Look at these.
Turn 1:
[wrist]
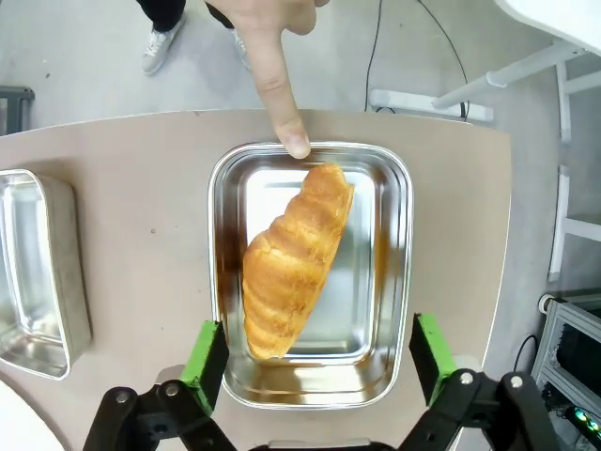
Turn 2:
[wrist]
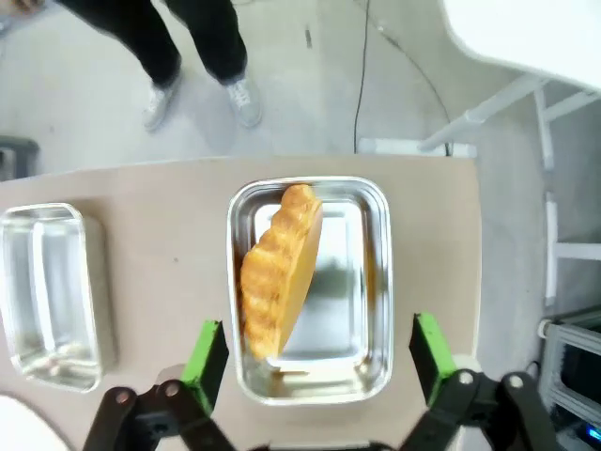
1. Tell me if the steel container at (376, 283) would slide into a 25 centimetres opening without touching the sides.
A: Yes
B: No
A: Yes
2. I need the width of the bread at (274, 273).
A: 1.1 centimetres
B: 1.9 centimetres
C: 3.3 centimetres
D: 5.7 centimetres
D: 5.7 centimetres
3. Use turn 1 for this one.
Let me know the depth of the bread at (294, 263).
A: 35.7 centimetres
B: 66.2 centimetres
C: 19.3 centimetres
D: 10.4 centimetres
C: 19.3 centimetres
